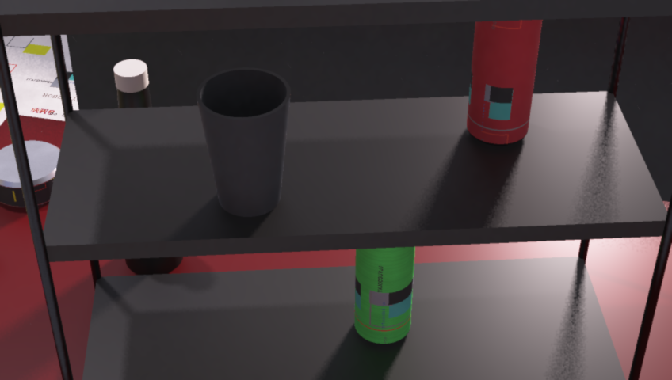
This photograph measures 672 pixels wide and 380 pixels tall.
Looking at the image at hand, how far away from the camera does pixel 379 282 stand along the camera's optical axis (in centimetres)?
102.2

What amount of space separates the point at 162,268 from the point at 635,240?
497 millimetres

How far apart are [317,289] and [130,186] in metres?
0.27

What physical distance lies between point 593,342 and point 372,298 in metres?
0.22

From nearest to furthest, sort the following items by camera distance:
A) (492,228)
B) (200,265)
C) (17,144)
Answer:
(17,144), (492,228), (200,265)

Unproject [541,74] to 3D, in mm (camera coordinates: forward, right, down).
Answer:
(1437, 257, -144)

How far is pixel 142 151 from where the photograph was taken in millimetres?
975

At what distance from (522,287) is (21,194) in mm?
543

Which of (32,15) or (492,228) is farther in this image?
(492,228)

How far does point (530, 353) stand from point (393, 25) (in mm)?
528

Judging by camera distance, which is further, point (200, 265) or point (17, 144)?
point (200, 265)

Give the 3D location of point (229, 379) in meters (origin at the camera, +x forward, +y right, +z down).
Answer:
(1.041, -0.096, 0.172)

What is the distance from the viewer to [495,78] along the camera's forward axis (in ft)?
3.08

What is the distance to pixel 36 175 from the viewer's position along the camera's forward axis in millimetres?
1247

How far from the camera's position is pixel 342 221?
0.90 meters

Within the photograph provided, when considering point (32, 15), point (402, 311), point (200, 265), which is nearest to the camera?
point (32, 15)

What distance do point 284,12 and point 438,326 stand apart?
43.1cm

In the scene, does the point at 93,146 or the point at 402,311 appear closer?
the point at 93,146

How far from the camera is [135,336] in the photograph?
42.66 inches

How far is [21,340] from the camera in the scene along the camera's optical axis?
3.613ft

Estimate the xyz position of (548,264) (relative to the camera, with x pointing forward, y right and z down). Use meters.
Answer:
(1.164, 0.215, 0.075)

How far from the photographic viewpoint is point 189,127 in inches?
39.49

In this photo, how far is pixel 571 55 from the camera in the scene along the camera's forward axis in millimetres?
1411
